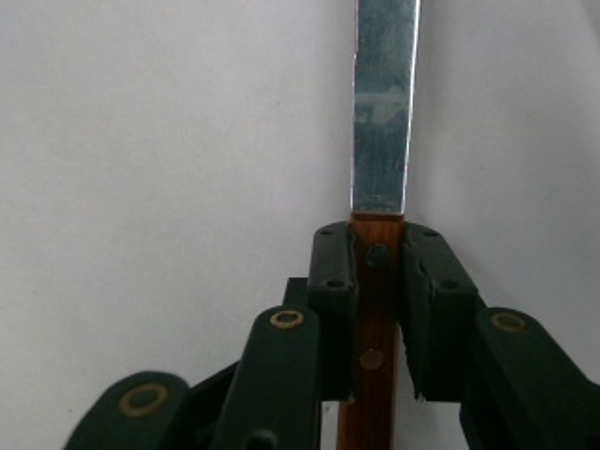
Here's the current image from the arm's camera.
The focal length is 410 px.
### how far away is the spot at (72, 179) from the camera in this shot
approximately 12.0cm

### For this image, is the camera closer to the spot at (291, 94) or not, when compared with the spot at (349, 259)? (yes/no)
no

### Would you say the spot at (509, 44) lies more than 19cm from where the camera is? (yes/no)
no

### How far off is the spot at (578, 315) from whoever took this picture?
approximately 10.9cm

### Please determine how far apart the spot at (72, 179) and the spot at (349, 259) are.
approximately 8.7cm

